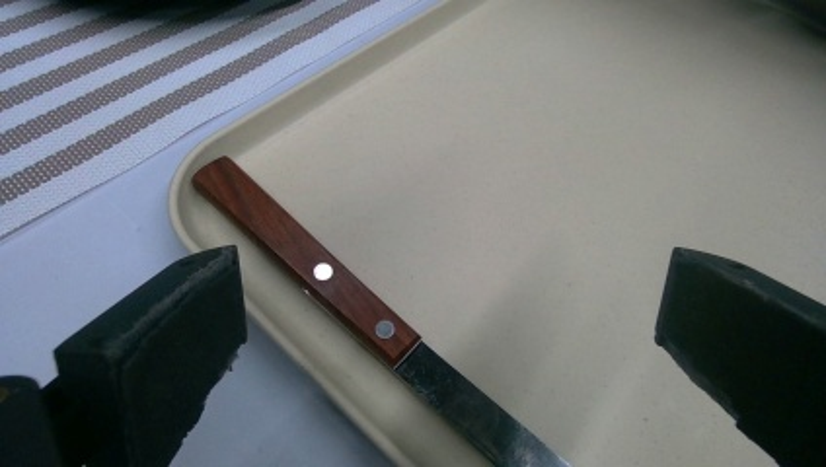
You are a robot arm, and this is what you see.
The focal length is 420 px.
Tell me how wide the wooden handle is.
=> Approx. 1.3 centimetres.
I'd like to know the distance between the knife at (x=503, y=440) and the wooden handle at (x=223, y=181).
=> Approx. 12.6 centimetres.
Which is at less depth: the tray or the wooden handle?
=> The wooden handle.
